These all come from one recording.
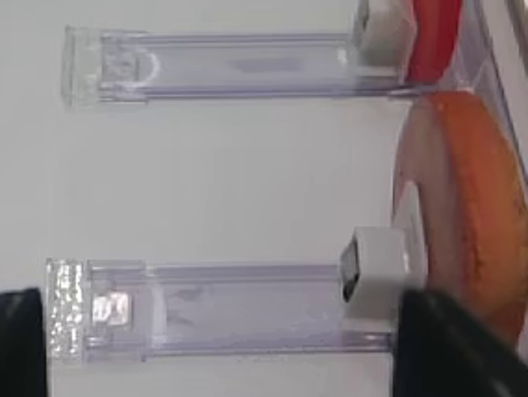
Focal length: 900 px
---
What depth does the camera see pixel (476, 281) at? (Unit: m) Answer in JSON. {"estimate_m": 0.254}
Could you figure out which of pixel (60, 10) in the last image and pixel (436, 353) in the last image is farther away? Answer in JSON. {"estimate": "pixel (60, 10) in the last image"}
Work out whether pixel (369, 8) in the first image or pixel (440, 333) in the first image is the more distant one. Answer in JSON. {"estimate": "pixel (369, 8) in the first image"}
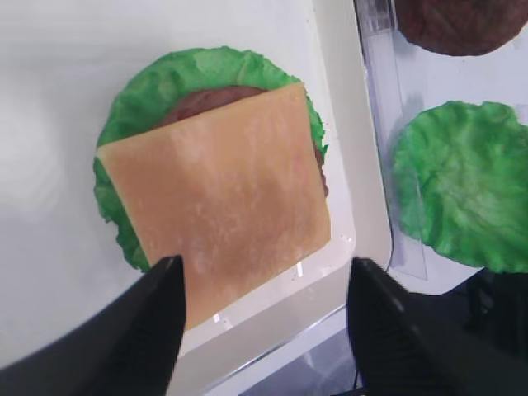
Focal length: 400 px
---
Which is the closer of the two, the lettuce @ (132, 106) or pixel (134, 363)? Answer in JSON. {"estimate": "pixel (134, 363)"}
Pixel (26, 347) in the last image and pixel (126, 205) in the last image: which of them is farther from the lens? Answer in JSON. {"estimate": "pixel (26, 347) in the last image"}
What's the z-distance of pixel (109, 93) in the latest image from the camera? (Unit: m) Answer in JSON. {"estimate_m": 0.190}
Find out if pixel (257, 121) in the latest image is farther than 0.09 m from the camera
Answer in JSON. {"estimate": true}
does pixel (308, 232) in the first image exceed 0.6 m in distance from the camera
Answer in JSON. {"estimate": false}
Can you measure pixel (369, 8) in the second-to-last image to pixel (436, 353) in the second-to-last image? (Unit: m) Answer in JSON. {"estimate_m": 0.281}
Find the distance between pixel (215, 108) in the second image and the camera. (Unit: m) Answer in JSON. {"estimate_m": 0.165}
